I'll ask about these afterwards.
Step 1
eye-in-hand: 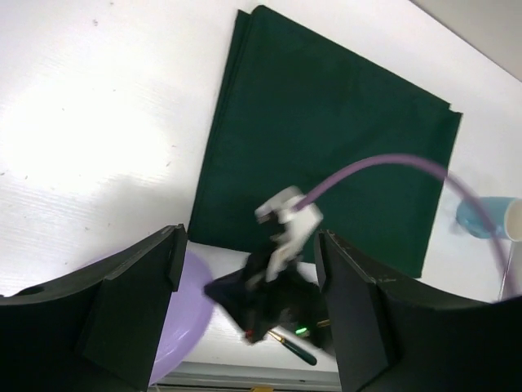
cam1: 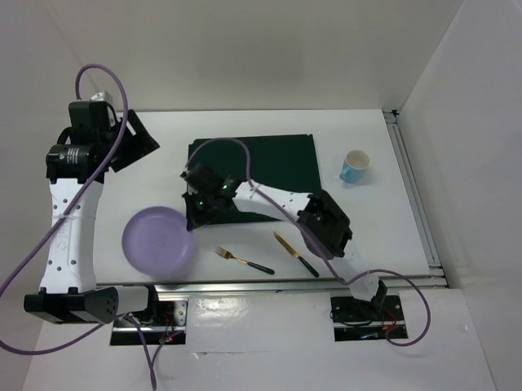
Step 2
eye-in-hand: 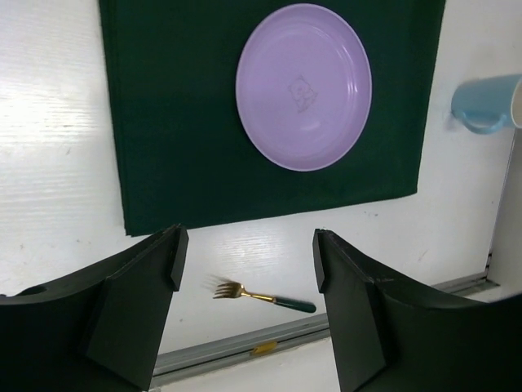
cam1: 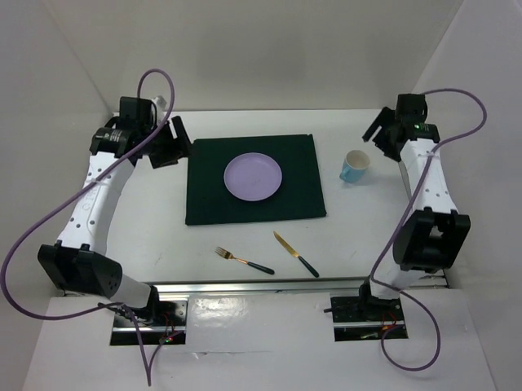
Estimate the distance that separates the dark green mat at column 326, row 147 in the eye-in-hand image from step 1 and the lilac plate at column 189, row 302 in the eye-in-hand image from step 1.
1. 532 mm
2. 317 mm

2.

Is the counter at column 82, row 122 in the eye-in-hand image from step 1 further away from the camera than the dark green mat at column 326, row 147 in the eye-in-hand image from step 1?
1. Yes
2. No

2.

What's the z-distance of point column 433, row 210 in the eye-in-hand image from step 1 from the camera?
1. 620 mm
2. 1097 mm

1.

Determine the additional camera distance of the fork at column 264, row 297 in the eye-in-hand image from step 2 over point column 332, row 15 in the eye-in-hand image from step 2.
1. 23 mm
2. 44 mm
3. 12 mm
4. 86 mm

4.

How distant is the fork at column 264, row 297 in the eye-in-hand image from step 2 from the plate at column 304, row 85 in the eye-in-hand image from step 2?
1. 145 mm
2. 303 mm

2.

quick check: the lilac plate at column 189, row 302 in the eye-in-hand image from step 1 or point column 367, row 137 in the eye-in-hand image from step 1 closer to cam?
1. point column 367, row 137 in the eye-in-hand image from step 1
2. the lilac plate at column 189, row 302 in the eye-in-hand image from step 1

2.

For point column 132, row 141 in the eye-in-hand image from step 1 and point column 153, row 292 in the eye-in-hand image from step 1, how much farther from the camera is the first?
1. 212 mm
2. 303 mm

2.

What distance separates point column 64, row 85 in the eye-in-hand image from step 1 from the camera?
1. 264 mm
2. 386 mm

2.

